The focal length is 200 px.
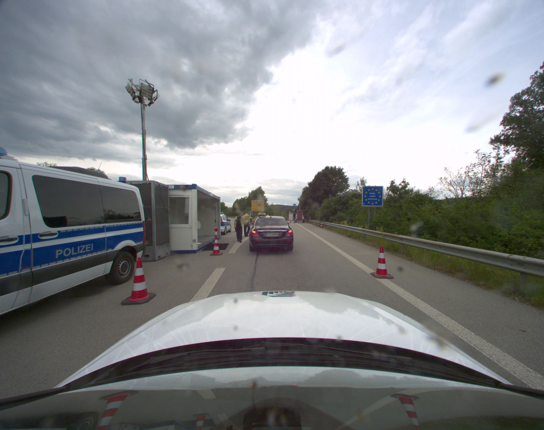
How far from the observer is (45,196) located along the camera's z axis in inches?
120

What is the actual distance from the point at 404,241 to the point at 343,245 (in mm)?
2776

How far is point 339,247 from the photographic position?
9.30m

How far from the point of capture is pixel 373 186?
49.5ft

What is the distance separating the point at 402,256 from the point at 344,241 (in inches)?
175

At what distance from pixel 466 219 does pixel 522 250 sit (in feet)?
8.67

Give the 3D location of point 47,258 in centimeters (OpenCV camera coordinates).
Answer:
(-342, 66, 304)

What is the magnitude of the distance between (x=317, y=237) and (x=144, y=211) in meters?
10.7

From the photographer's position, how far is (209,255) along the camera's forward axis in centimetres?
764

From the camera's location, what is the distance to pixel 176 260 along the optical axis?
6.99 m

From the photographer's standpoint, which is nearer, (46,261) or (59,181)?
(46,261)

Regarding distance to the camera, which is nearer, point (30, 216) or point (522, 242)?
point (30, 216)

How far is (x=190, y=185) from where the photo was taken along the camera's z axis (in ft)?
27.2

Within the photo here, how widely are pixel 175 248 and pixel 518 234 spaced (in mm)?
11823

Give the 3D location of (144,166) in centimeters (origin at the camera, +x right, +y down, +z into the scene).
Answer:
(-472, -169, 734)

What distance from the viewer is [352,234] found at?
46.6 feet

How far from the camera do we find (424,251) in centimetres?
706

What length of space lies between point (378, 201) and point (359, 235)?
12.4ft

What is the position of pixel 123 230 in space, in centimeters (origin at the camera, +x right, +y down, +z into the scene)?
(-343, 36, 459)

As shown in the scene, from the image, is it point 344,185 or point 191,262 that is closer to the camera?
point 191,262

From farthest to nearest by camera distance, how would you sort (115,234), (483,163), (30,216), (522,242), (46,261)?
(483,163)
(522,242)
(115,234)
(46,261)
(30,216)

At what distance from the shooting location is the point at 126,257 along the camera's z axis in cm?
462

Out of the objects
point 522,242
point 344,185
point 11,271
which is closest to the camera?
point 11,271
